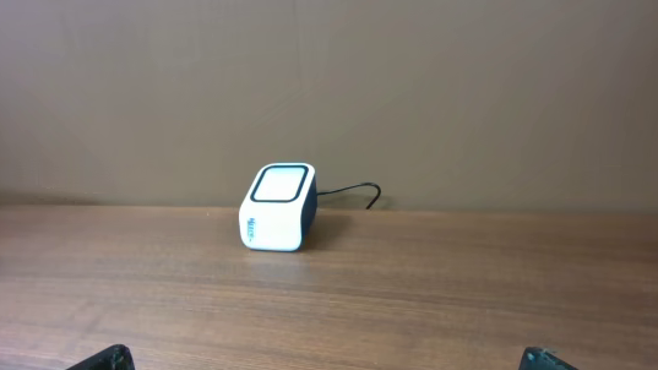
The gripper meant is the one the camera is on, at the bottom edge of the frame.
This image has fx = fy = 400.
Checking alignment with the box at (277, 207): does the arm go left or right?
Left

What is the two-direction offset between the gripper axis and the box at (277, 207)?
Left: 0.066 m and down: 0.133 m

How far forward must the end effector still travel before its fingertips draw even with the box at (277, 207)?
~0.412 m

